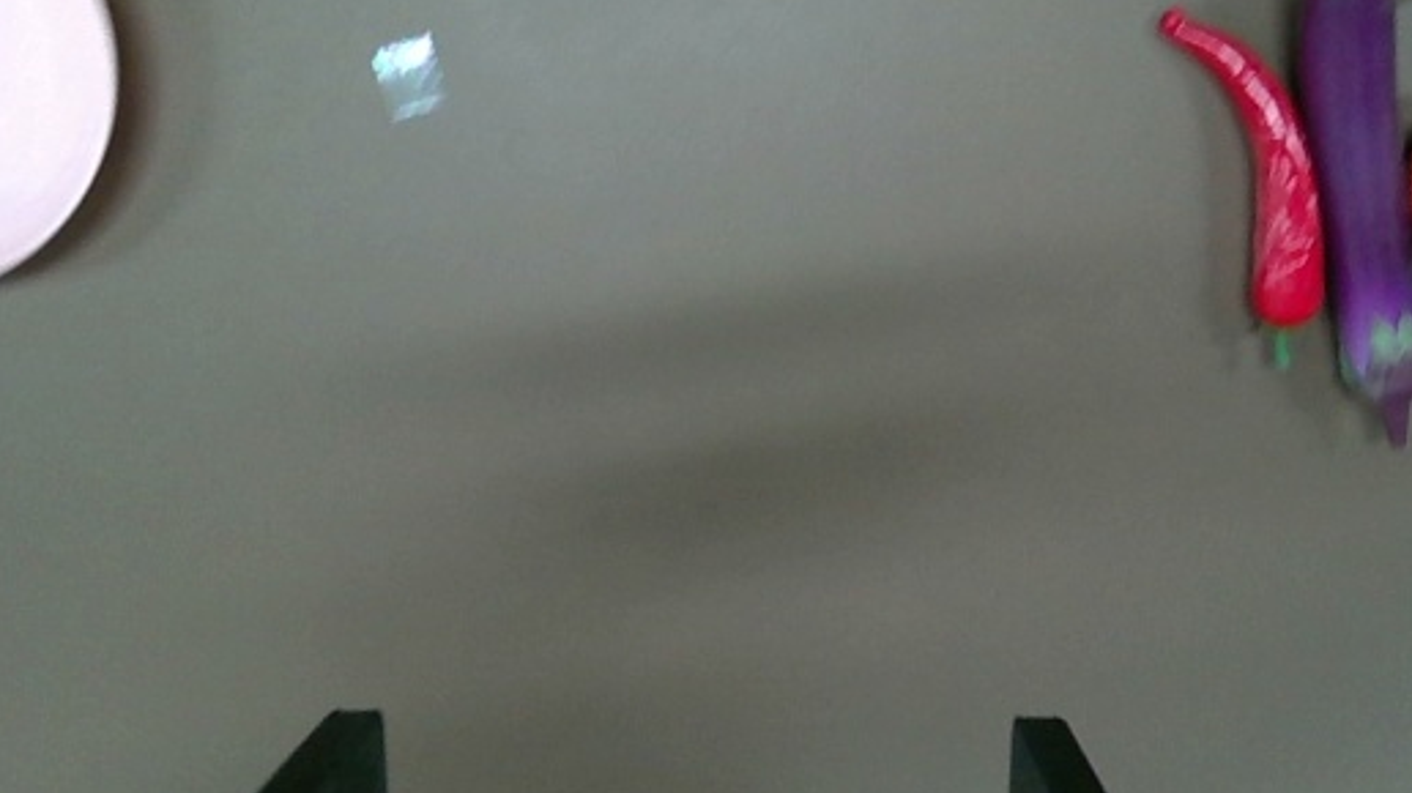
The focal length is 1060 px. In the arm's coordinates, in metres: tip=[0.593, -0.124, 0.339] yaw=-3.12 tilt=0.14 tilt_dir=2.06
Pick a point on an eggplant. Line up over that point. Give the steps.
Eggplant: at (1347, 72)
Where the gripper would land: (699, 314)
Offset right in the image ≈ 0.291 m
Offset up in the image ≈ 0.105 m
Image right, in the arm's axes = (cos(yaw), sin(yaw)) = (cos(-3.12), sin(-3.12)) = (-1.000, -0.022)
Image up, in the arm's axes = (-sin(yaw), cos(yaw)) = (0.022, -1.000)
Move = offset right × image right + offset up × image up = 0.291 × (-1.000, -0.022) + 0.105 × (0.022, -1.000) = (-0.289, -0.111) m
Target = tip + move = (0.593, -0.124) + (-0.289, -0.111) = (0.304, -0.235) m
Distance to move = √((-0.289)² + (-0.111)²) = 0.310 m
Lined up before moving (within 0.02 m)? 0.310 ≥ 0.02, so no
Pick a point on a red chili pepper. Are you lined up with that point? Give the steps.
Red chili pepper: at (1287, 195)
Where the gripper would land: (699, 314)
Offset right in the image ≈ 0.276 m
Offset up in the image ≈ 0.049 m
Image right, in the arm's axes = (cos(yaw), sin(yaw)) = (cos(-3.12), sin(-3.12)) = (-1.000, -0.022)
Image up, in the arm's axes = (-sin(yaw), cos(yaw)) = (0.022, -1.000)
Move = offset right × image right + offset up × image up = 0.276 × (-1.000, -0.022) + 0.049 × (0.022, -1.000) = (-0.275, -0.055) m
Target = tip + move = (0.593, -0.124) + (-0.275, -0.055) = (0.318, -0.179) m
Distance to move = √((-0.275)² + (-0.055)²) = 0.280 m
Lined up (within 0.02 m)? 0.280 ≥ 0.02, so no
